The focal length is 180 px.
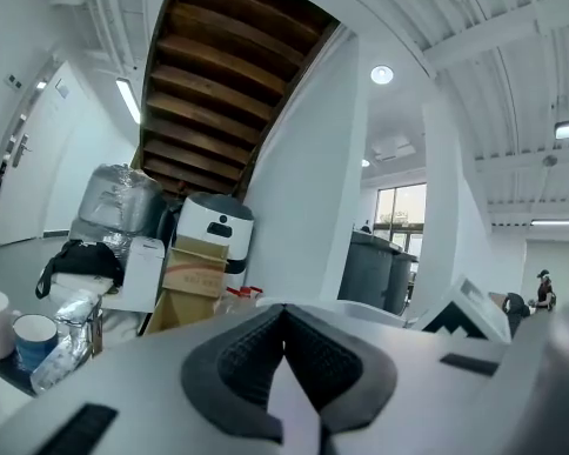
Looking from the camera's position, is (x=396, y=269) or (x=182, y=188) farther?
(x=182, y=188)

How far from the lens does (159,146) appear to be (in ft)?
5.30

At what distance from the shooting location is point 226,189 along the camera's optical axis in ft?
7.17

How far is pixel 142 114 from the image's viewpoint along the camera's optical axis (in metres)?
1.23

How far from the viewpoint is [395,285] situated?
1.27 metres

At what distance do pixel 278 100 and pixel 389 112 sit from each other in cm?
496.6

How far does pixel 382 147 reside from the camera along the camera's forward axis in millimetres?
5791

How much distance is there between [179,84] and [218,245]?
4.623ft

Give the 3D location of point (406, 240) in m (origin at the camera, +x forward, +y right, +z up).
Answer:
(6.053, 4.681, -0.541)

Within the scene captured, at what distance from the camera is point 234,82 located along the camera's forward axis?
1.24 metres

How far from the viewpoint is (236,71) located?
43.01 inches

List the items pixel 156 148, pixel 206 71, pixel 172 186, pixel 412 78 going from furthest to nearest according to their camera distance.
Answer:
pixel 412 78 → pixel 172 186 → pixel 156 148 → pixel 206 71

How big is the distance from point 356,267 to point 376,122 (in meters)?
6.01

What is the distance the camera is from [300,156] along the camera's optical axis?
44.23 inches

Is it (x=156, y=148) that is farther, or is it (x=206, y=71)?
(x=156, y=148)

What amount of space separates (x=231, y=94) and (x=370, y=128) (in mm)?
5651

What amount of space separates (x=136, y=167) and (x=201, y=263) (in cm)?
178.5

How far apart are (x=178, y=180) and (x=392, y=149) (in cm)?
685.9

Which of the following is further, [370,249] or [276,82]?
[276,82]

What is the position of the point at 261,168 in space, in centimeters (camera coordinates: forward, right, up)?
(200.1, -27.0, 69.3)

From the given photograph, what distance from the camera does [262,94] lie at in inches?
52.91

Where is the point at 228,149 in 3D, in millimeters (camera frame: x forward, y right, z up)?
(1760, -605, 838)

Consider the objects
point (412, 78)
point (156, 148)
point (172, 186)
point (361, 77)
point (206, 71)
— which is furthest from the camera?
point (412, 78)
